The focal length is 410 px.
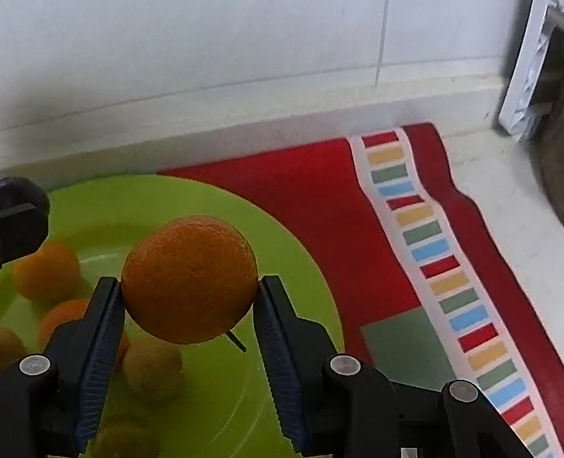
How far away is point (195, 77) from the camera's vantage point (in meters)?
0.22

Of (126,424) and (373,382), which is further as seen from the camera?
(126,424)

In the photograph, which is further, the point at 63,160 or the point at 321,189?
the point at 321,189

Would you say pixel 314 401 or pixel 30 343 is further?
pixel 30 343

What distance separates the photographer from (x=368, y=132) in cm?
27.3

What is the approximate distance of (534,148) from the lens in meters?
0.31

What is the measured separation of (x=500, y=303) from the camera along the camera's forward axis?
0.21 metres

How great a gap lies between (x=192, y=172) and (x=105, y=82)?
0.250 feet

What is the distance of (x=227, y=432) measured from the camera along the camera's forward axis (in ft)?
0.52

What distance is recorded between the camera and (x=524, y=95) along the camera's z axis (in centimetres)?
27.1

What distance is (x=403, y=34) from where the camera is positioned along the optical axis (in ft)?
0.81

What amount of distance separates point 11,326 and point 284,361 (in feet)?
0.56

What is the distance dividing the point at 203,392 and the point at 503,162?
274 millimetres

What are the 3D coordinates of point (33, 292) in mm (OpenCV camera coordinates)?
(-123, 36, 179)

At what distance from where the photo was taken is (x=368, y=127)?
0.27 m

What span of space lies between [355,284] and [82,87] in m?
0.19

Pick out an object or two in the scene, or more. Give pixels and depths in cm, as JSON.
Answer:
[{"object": "large orange", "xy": [189, 278], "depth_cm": 9.9}]

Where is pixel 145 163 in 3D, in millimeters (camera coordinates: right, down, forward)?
(-82, -39, 237)
